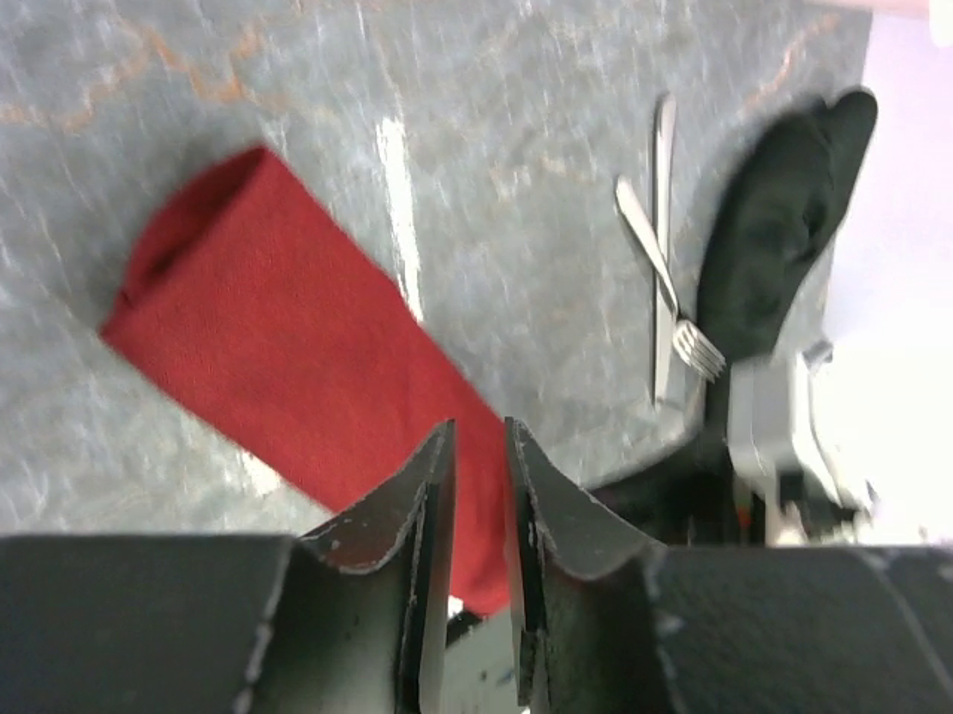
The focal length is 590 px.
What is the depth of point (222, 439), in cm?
23.2
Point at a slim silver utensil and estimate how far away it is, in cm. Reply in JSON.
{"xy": [663, 152], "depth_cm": 37.7}
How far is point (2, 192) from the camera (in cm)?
16.8
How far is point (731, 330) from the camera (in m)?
0.462
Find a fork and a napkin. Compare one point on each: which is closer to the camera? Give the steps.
Fork: at (696, 350), depth ≈ 46.6 cm
Napkin: at (259, 319), depth ≈ 20.3 cm
Depths: 20.3 < 46.6
Answer: napkin
